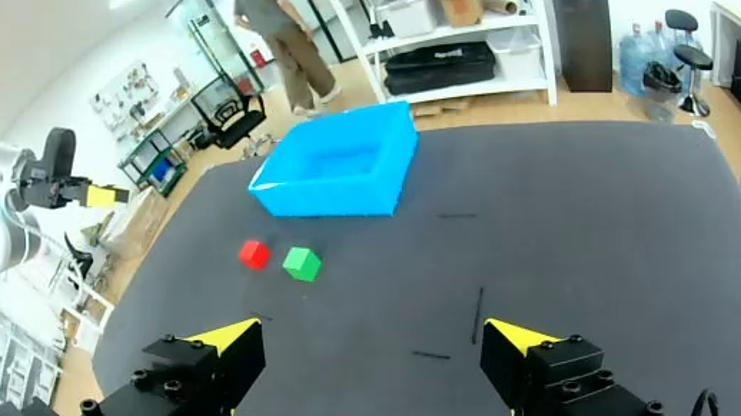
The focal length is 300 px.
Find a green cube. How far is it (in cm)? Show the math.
Pixel: (302, 262)
Endpoints: (286, 256), (318, 272)
Span in the image = sqrt((318 - 286)**2 + (272 - 256)**2) = 36 px
True span ~ 4.5 cm
Distance = focal length * true span / span in the image = 300 * 4.5 / 36 = 37.5 cm
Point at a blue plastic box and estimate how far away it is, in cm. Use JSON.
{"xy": [339, 165], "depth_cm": 50.6}
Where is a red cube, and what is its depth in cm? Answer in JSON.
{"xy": [253, 255], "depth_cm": 40.2}
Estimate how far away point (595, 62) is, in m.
1.293
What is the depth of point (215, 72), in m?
3.529
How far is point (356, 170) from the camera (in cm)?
47.6
